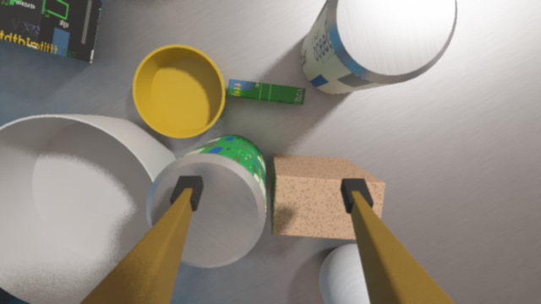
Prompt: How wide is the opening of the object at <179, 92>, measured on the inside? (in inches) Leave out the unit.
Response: 2.8

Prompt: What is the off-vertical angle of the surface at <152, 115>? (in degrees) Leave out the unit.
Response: 8

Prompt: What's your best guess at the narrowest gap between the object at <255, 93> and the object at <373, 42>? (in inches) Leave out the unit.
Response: 0.4

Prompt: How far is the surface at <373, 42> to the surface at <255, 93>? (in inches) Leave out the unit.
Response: 4.3

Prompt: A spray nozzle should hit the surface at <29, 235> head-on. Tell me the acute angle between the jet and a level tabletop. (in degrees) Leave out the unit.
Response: 4

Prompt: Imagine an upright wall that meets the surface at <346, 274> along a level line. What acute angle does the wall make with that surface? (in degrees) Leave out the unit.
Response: 37

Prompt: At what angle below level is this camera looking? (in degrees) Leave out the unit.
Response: 81

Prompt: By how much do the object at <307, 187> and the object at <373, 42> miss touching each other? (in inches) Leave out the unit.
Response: 2.3

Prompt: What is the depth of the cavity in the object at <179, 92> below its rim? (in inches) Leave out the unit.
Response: 1.0

